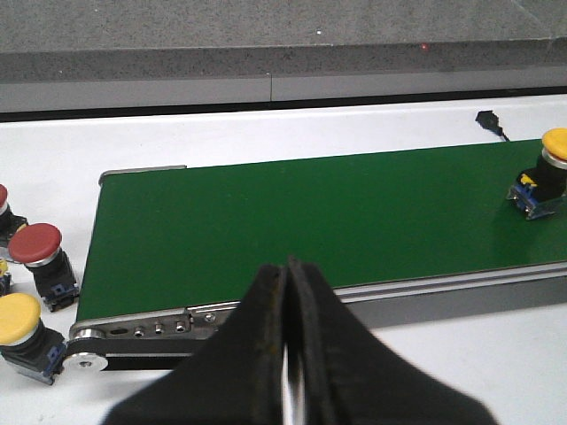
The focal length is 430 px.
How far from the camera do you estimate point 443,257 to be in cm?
35.3

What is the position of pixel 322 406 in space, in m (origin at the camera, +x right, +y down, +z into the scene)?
(0.006, 0.032, 0.065)

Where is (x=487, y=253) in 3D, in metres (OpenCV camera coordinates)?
(0.166, 0.050, 0.357)

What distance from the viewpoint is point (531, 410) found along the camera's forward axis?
13.38 inches

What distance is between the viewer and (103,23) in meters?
0.56

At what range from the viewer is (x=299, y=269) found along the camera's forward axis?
110 millimetres

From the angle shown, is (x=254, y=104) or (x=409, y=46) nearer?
(x=409, y=46)

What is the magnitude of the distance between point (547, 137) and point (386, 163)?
13.6 centimetres

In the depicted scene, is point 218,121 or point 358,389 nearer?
point 358,389

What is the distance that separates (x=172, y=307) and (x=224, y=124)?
0.32 metres

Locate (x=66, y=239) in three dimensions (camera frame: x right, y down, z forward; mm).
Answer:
(-219, 47, 439)

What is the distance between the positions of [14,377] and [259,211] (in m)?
0.23

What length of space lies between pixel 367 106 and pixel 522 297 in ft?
1.08

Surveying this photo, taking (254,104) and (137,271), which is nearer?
(137,271)

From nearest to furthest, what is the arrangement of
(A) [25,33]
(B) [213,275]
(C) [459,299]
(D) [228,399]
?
1. (D) [228,399]
2. (B) [213,275]
3. (C) [459,299]
4. (A) [25,33]

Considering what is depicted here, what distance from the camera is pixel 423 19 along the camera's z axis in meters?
0.60

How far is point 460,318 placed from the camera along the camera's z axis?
0.39 m

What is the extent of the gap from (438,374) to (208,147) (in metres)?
0.36

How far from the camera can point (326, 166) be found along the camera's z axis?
424mm

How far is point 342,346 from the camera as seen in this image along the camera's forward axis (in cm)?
7.4

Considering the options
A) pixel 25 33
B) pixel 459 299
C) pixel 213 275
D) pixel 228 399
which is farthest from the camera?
pixel 25 33

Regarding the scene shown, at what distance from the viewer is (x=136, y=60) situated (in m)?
0.53

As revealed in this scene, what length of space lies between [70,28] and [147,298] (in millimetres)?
393
